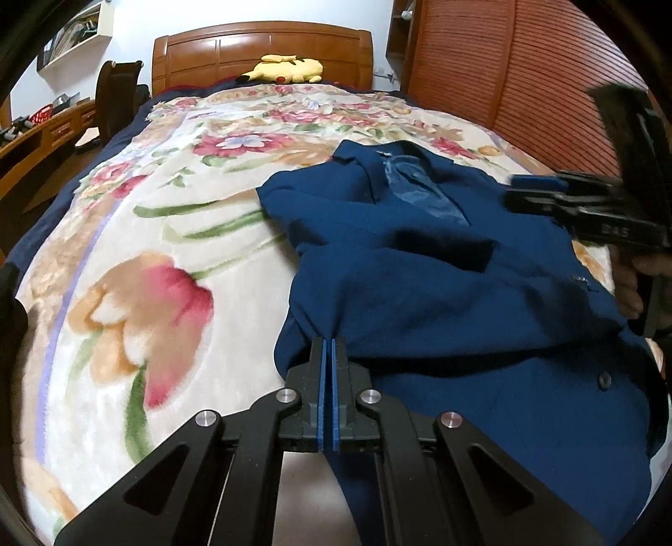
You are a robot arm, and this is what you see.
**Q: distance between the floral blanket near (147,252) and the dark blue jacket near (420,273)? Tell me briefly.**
Straight line: 9.4 inches.

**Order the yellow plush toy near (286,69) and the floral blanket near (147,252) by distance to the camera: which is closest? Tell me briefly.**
Looks like the floral blanket.

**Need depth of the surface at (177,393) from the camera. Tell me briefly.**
Looks like 5.0 inches.

